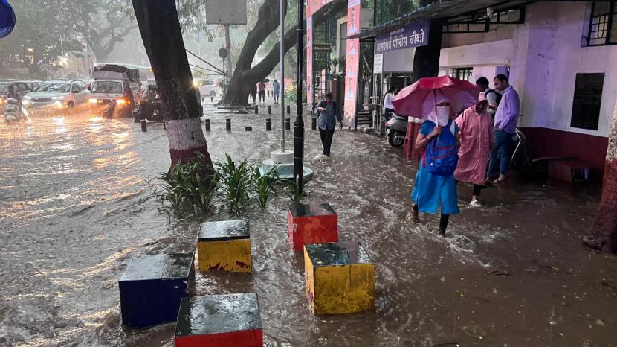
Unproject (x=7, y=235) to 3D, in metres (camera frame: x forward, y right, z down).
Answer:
(6.22, -4.07, 0.84)

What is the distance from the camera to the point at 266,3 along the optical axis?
26141 millimetres

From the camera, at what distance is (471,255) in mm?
5285

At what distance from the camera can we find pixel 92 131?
54.7 ft

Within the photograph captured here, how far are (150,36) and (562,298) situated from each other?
22.2ft

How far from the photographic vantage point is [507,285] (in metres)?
4.53

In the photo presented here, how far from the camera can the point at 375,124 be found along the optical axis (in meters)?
16.2

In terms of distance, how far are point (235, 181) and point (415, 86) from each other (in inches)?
123

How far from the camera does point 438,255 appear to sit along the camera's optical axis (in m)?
5.30

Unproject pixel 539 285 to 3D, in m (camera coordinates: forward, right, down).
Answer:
(4.53, 2.27, 1.10)

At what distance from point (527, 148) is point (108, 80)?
788 inches

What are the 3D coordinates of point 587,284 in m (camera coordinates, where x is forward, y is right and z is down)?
(4.52, 2.74, 1.09)

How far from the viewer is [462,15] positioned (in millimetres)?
9695

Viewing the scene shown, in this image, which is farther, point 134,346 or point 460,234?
point 460,234

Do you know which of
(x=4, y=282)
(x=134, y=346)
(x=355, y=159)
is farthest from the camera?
(x=355, y=159)

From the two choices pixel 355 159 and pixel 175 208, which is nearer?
pixel 175 208

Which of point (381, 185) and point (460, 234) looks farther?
point (381, 185)

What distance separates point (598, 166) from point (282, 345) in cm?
738

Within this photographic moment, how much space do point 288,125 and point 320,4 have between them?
6173mm

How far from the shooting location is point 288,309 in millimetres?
4148

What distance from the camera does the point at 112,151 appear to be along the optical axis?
1260cm

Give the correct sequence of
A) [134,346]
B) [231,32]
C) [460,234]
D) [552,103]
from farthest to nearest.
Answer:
[231,32] → [552,103] → [460,234] → [134,346]

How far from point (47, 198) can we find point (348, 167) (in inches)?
232
